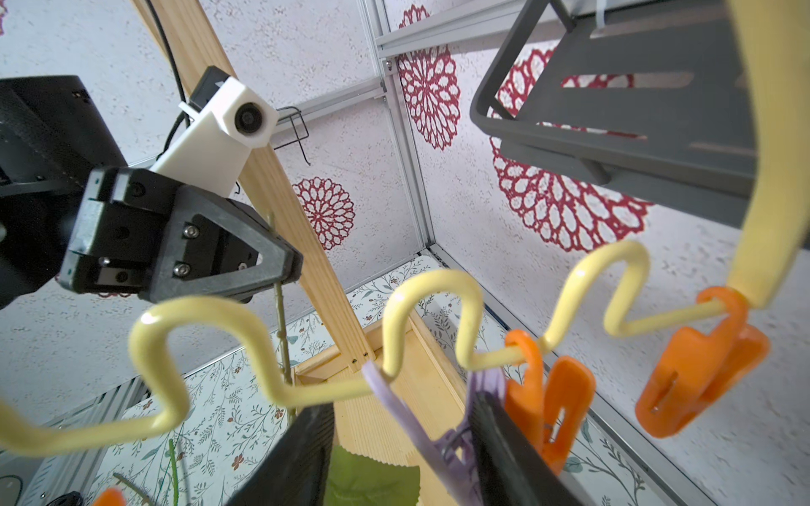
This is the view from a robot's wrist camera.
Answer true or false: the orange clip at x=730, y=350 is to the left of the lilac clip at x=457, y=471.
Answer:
false
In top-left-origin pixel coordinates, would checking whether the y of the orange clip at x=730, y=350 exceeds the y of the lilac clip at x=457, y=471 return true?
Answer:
no
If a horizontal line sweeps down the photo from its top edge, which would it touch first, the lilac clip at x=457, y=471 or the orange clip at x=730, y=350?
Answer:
the orange clip
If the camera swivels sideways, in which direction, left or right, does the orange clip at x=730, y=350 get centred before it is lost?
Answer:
right
